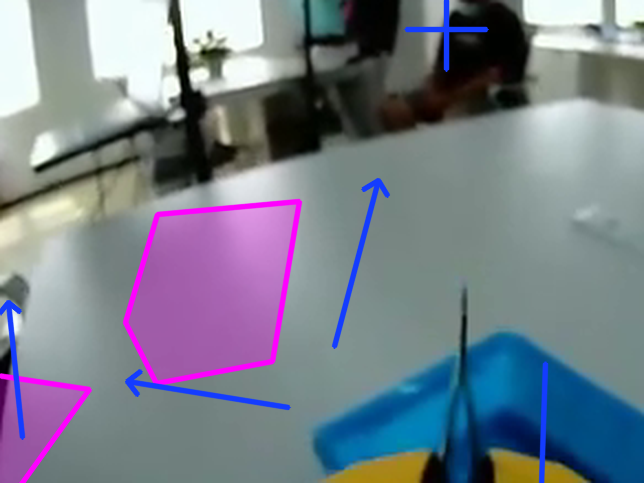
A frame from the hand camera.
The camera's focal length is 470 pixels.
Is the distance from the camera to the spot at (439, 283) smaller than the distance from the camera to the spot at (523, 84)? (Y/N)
Y
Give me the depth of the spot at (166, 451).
27.1 cm
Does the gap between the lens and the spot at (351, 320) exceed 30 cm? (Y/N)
Y
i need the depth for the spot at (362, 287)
40.5 cm
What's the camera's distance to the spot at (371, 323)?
36.0 cm
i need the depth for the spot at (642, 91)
273.8 cm
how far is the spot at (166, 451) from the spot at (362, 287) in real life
21.6 cm
